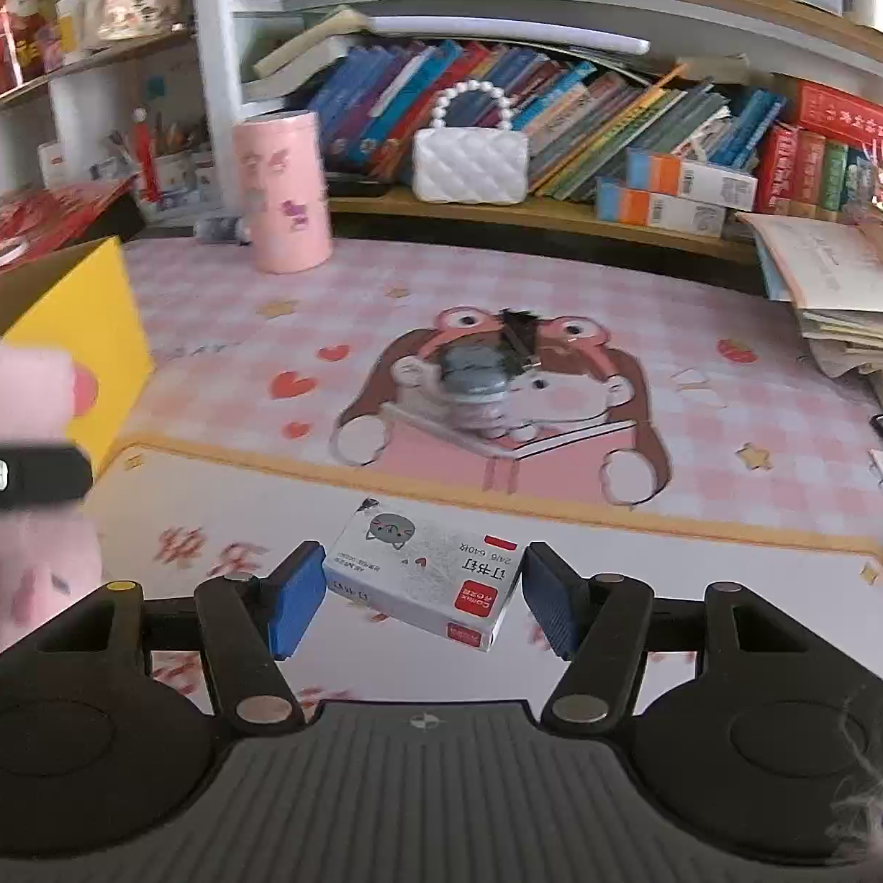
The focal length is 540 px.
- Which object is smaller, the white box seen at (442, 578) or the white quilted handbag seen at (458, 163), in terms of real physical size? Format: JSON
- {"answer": "white box"}
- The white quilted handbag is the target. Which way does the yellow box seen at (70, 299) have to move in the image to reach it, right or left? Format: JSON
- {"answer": "right"}
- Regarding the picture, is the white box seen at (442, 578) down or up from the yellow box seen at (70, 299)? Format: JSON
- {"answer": "down"}
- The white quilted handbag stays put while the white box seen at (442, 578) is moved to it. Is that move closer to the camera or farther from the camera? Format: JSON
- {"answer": "farther"}
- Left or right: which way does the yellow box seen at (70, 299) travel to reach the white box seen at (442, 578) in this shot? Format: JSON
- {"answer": "right"}
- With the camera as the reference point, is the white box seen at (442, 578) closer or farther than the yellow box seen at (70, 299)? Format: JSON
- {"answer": "closer"}
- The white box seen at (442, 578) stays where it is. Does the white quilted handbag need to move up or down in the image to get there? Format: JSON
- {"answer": "down"}
